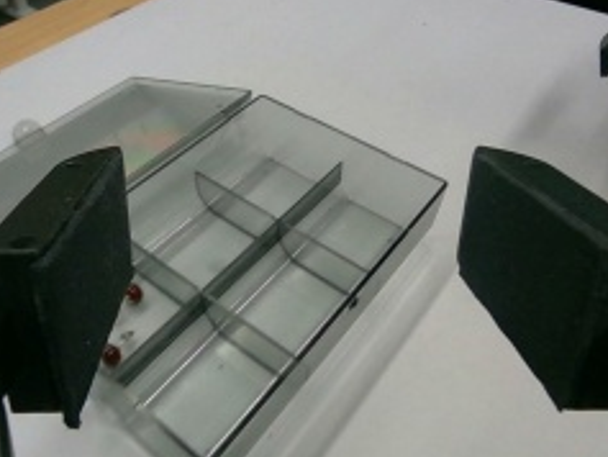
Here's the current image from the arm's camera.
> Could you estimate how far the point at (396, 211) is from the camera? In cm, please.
Around 32.5 cm
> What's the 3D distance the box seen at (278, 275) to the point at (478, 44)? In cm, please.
Around 30.5 cm
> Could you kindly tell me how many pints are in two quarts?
There are four pints in two quarts.
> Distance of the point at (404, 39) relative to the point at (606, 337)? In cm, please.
Around 44.1 cm
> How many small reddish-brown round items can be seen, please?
Two
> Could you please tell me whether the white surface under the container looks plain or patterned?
Plain, with no pattern
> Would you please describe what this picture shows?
An open, clear plastic compartment box with a couple of small reddish items inside sits on a white surface between two dark gripper fingers.
